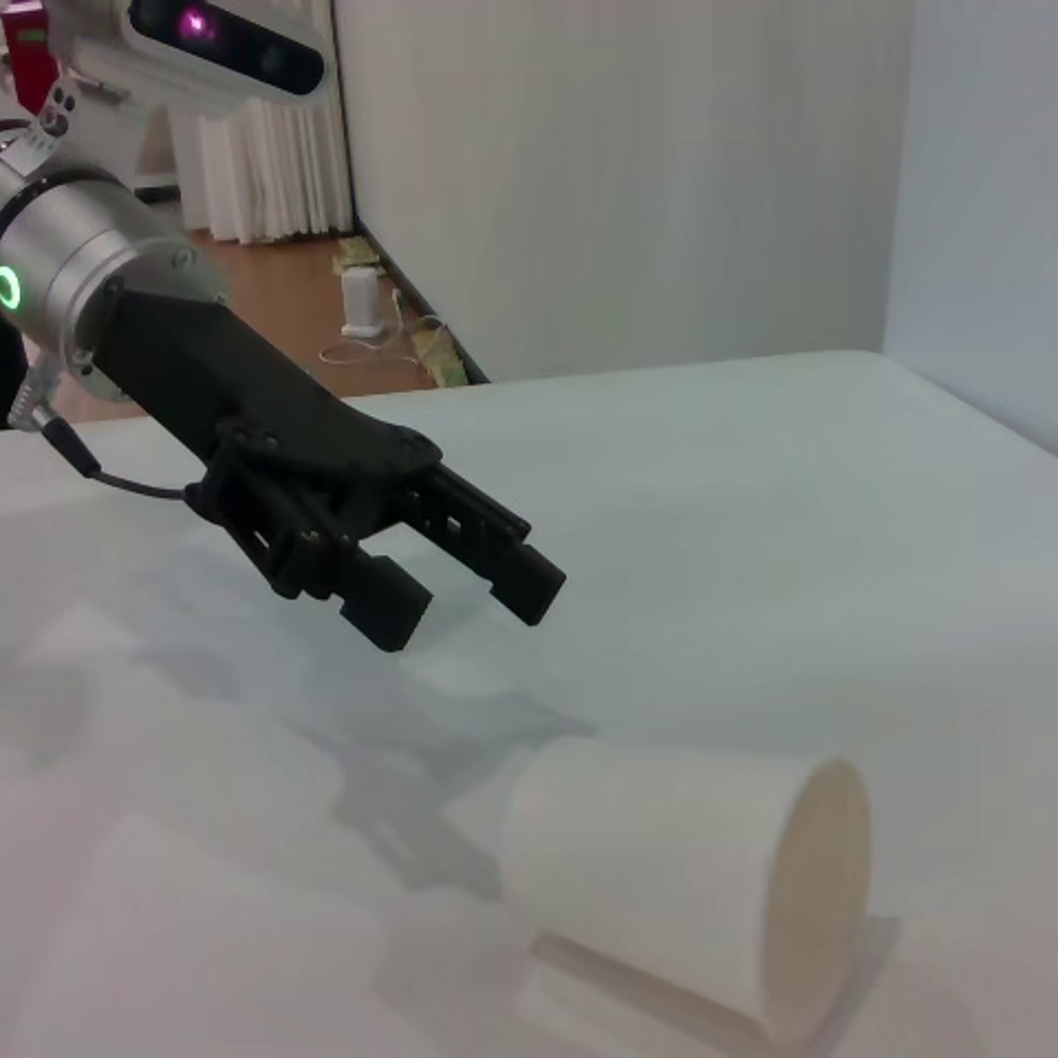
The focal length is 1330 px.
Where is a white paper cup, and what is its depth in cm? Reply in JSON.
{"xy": [708, 871], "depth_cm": 30.8}
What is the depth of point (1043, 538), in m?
0.582
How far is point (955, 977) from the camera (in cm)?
34.6
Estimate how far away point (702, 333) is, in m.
1.323
